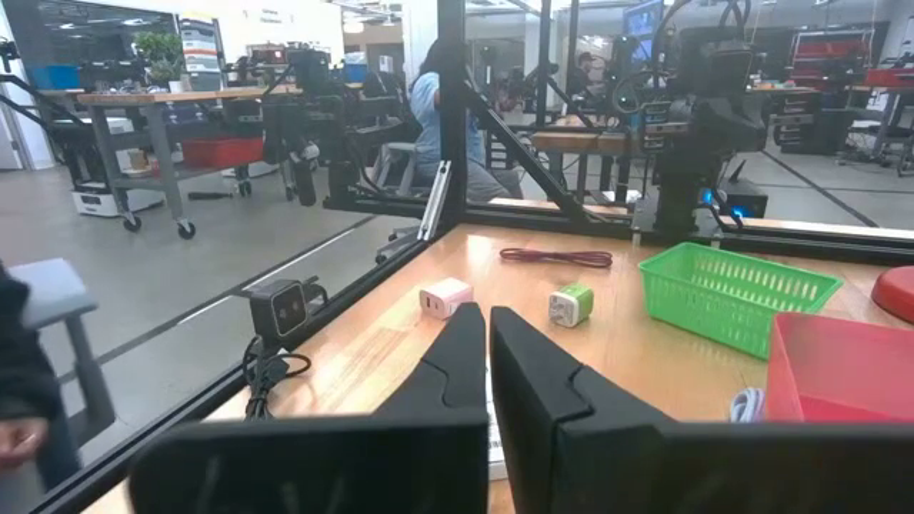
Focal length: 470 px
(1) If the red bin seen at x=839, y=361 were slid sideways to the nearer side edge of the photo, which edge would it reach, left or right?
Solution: right
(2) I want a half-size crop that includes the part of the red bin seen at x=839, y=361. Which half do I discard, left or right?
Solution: left
